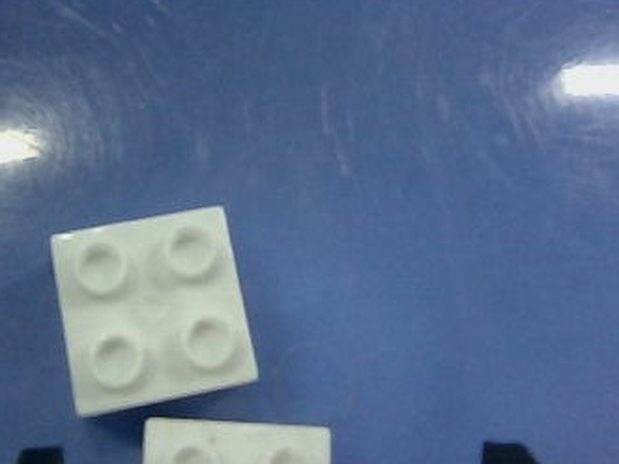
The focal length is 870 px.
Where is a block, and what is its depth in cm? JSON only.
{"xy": [154, 319], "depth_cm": 15.3}
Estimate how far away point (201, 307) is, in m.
0.154
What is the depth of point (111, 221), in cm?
17.7
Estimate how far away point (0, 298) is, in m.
0.171
